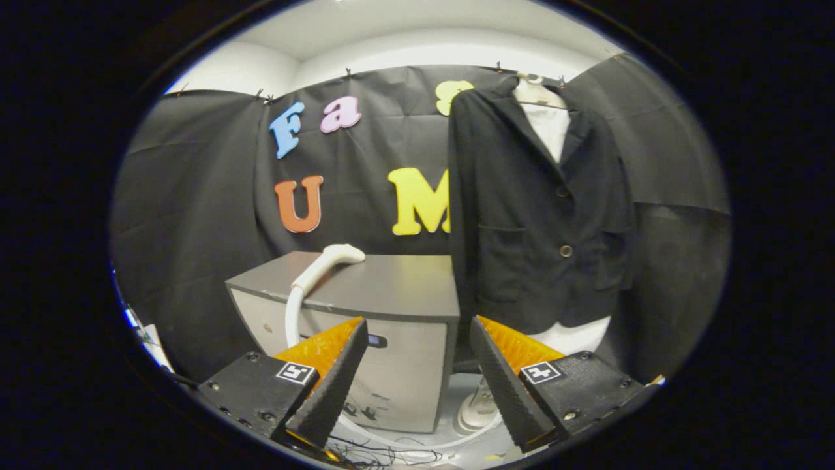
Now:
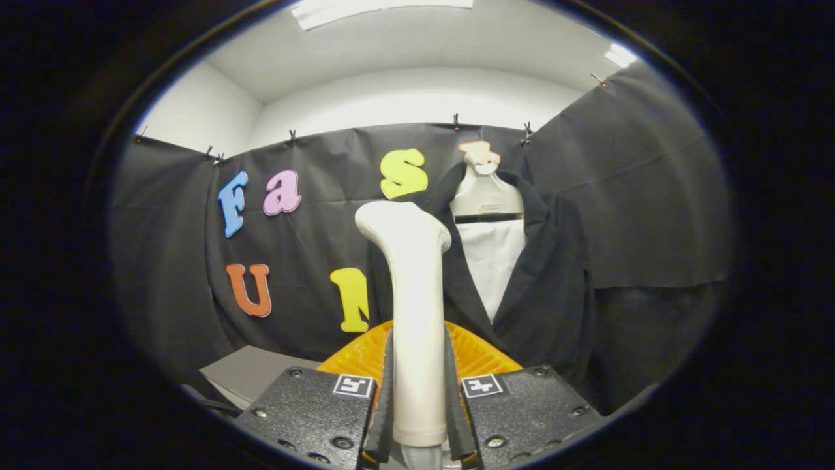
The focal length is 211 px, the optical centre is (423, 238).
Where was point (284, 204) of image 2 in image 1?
[343, 121]
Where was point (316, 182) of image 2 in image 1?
[374, 103]
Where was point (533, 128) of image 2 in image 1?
[566, 80]
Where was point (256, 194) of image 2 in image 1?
[312, 118]
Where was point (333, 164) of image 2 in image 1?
[391, 90]
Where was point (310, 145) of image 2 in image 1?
[366, 78]
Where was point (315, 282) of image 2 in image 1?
[371, 186]
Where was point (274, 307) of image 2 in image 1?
[323, 218]
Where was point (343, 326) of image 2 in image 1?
[395, 229]
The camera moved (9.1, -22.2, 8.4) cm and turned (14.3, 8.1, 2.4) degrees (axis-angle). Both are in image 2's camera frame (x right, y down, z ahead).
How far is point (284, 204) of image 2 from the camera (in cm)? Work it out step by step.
In image 1: (343, 121)
Lens distortion: too large to triangulate
Depth by eye ≈ 72.7 cm
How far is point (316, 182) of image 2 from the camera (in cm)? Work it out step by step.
In image 1: (374, 103)
Lens distortion: too large to triangulate
Depth by eye ≈ 75.8 cm
